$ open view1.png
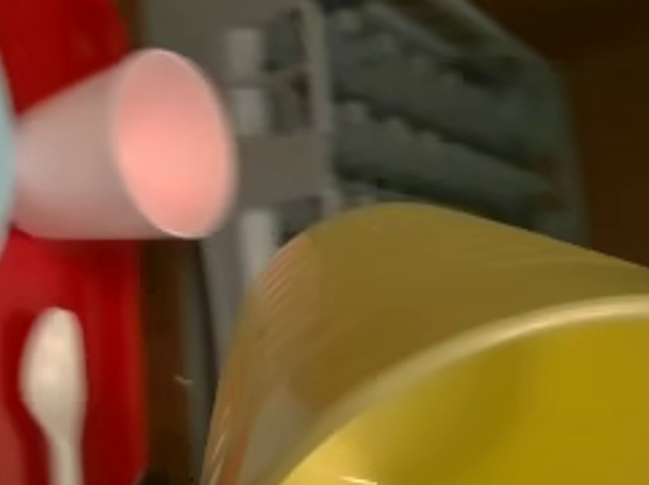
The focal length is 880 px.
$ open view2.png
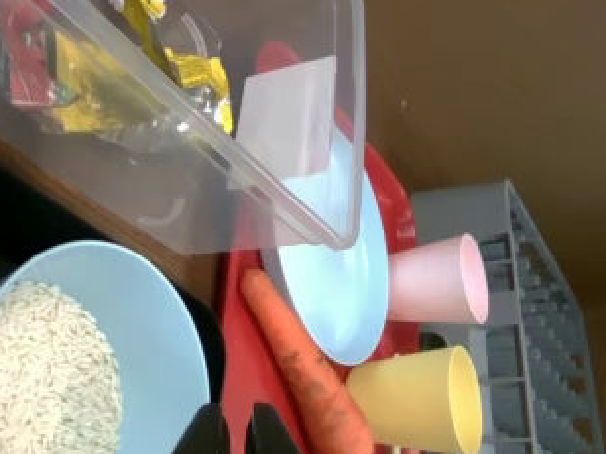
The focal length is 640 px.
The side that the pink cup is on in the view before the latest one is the left.
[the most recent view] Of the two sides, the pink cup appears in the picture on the right.
